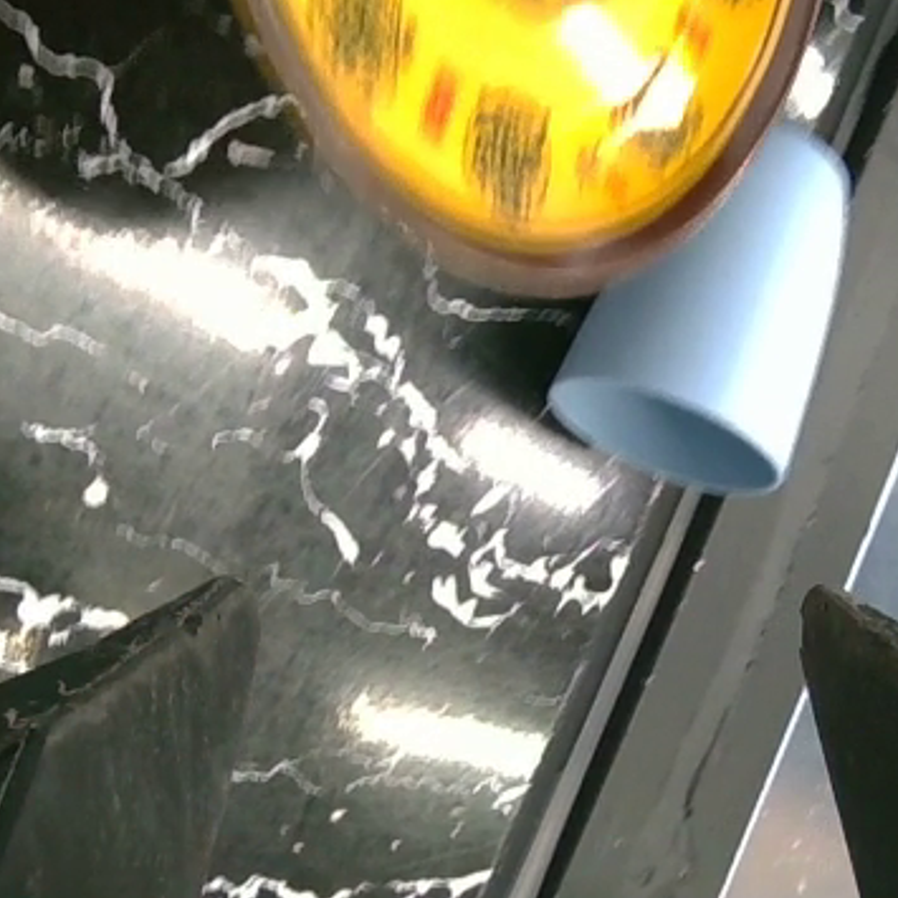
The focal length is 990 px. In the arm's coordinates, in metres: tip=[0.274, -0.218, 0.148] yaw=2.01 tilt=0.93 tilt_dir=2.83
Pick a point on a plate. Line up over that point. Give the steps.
Plate: at (517, 41)
Where the gripper would land: (167, 457)
Offset right in the image ≈ 0.036 m
Offset up in the image ≈ 0.090 m
Image right, in the arm's axes = (cos(yaw), sin(yaw)) = (cos(2.01), sin(2.01)) = (-0.425, 0.905)
Image up, in the arm's axes = (-sin(yaw), cos(yaw)) = (-0.905, -0.425)
Move = offset right × image right + offset up × image up = 0.036 × (-0.425, 0.905) + 0.090 × (-0.905, -0.425) = (-0.097, -0.006) m
New position = tip + move = (0.274, -0.218) + (-0.097, -0.006) = (0.177, -0.224) m
Length of the move = √((-0.097)² + (-0.006)²) = 0.097 m
Already lined up (within 0.02 m)? 0.097 ≥ 0.02, so no
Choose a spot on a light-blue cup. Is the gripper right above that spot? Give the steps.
Light-blue cup: at (704, 332)
Where the gripper would land: (167, 457)
Offset right in the image ≈ 0.132 m
Offset up in the image ≈ 0.030 m
Image right, in the arm's axes = (cos(yaw), sin(yaw)) = (cos(2.01), sin(2.01)) = (-0.425, 0.905)
Image up, in the arm's axes = (-sin(yaw), cos(yaw)) = (-0.905, -0.425)
Move = offset right × image right + offset up × image up = 0.132 × (-0.425, 0.905) + 0.030 × (-0.905, -0.425) = (-0.083, 0.107) m
New position = tip + move = (0.274, -0.218) + (-0.083, 0.107) = (0.191, -0.111) m
Length of the move = √((-0.083)² + 0.107²) = 0.135 m
Lined up (within 0.02 m)? 0.135 ≥ 0.02, so no
